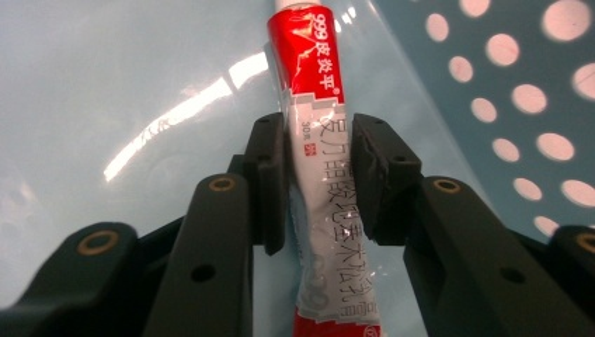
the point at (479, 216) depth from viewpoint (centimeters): 6.2
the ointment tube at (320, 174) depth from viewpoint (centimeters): 9.2
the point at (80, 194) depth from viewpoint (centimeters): 10.3
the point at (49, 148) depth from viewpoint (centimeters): 10.2
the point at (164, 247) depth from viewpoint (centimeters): 6.9
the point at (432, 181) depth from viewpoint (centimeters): 7.4
